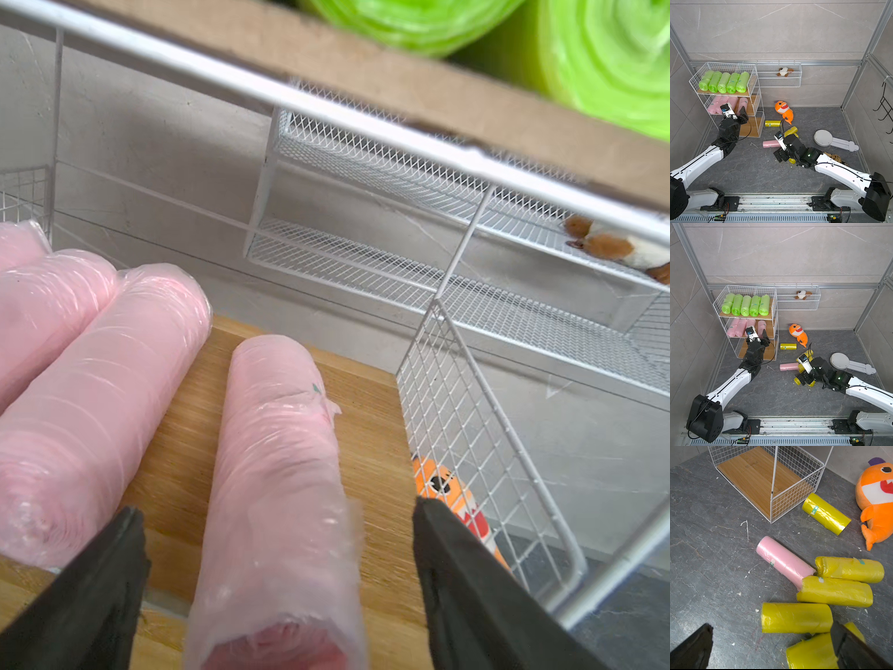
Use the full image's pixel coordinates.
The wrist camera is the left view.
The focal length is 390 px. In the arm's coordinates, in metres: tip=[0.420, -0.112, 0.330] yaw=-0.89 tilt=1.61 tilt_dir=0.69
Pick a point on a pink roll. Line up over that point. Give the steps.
Pink roll: pixel (277, 451)
Where the gripper would land: (264, 567)
Offset right in the image ≈ 0.003 m
Offset up in the image ≈ 0.040 m
Image right, in the arm's axes = (cos(yaw), sin(yaw)) = (cos(-0.89), sin(-0.89)) = (0.629, -0.777)
Image up, in the arm's axes = (-sin(yaw), cos(yaw)) = (0.777, 0.629)
Move = offset right · image right + offset up · image up = 0.003 · (0.629, -0.777) + 0.040 · (0.777, 0.629) = (0.033, 0.023) m
Goal = tip + move = (0.420, -0.112) + (0.033, 0.023) = (0.453, -0.089) m
Distance to move = √(0.033² + 0.023²) = 0.040 m
Lined up before the move (within 0.02 m)? 0.040 ≥ 0.02, so no
